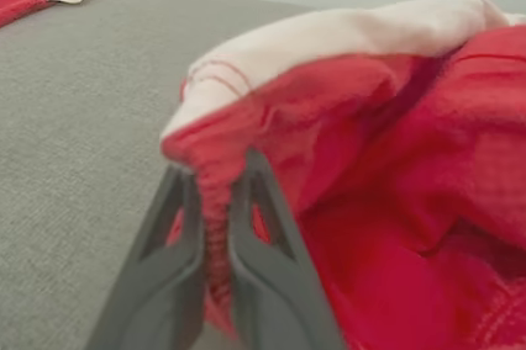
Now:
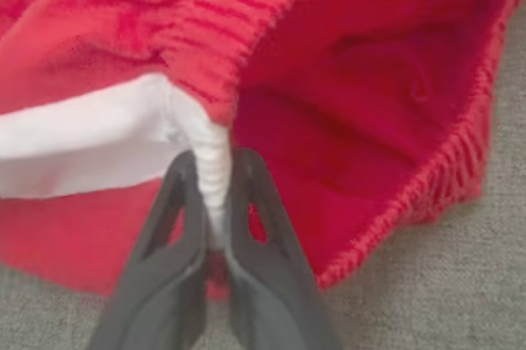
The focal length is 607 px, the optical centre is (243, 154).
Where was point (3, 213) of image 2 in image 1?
out of view
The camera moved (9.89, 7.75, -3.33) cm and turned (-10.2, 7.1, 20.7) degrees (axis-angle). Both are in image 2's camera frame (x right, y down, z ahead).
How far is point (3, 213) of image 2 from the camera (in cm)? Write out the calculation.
Same point in image 1: out of view, so can't triangulate
Depth by eye ≈ 17.9 cm
